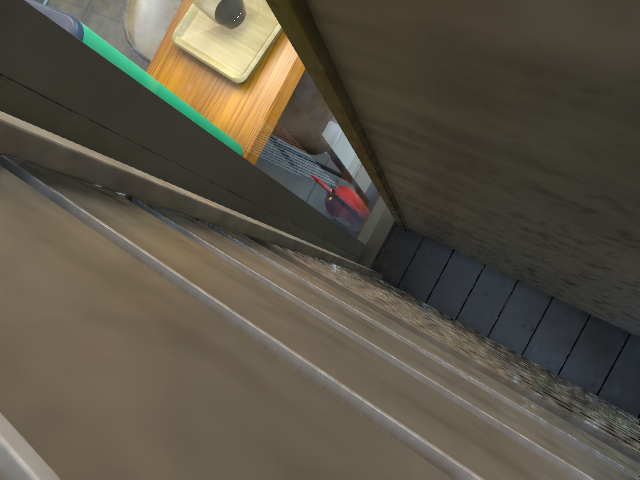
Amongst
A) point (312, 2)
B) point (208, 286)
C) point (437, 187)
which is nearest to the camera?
point (208, 286)

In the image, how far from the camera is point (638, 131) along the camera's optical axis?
0.862 ft

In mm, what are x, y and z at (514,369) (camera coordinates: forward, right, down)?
(508, 263, 175)

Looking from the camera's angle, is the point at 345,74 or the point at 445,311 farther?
the point at 445,311

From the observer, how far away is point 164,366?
88 mm

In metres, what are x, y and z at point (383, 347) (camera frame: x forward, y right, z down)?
(0.240, 0.041, 0.069)

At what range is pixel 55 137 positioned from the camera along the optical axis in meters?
0.217

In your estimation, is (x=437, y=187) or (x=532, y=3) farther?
(x=437, y=187)

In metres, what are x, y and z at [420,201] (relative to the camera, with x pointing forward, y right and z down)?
(0.824, 0.221, -0.085)

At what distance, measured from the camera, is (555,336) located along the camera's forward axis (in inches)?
44.77

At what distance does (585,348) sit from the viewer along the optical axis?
3.641ft

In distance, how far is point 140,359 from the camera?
0.086 metres

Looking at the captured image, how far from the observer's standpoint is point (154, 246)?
0.191 metres

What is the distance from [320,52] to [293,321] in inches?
11.36

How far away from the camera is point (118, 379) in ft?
0.247

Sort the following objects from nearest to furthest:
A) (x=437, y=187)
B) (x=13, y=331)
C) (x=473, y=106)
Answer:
(x=13, y=331), (x=473, y=106), (x=437, y=187)

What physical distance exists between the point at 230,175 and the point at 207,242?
0.233m

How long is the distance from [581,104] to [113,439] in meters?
0.326

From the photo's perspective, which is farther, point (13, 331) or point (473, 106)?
point (473, 106)

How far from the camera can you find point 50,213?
0.156 metres

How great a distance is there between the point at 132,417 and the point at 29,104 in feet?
0.961

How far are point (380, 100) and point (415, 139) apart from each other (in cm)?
8.7

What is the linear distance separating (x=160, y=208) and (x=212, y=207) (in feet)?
0.144
